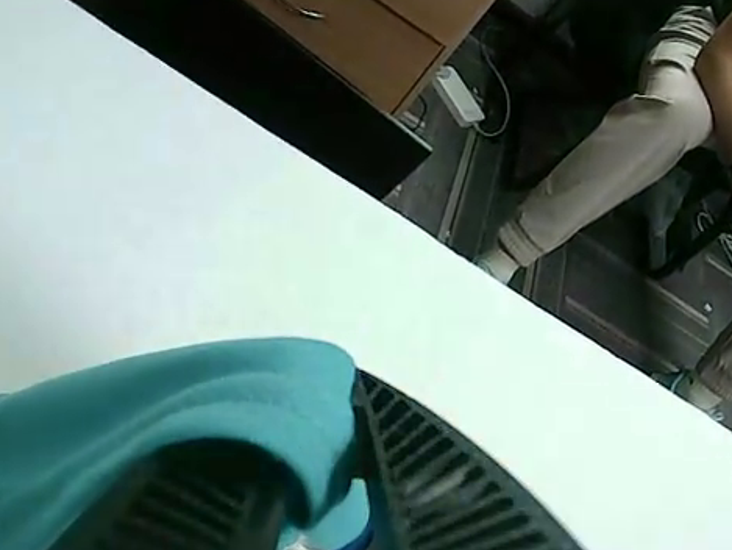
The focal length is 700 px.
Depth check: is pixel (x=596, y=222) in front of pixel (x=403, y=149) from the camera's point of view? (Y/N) N
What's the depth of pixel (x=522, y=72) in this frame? 1.8 m, roughly.
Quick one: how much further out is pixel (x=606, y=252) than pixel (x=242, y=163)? Depth difference is 1.3 m.
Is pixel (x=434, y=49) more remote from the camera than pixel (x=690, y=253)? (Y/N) N
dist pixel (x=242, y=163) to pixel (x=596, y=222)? My estimate is 1.5 m.
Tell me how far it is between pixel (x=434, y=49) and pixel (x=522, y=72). Best guess: 0.8 m.
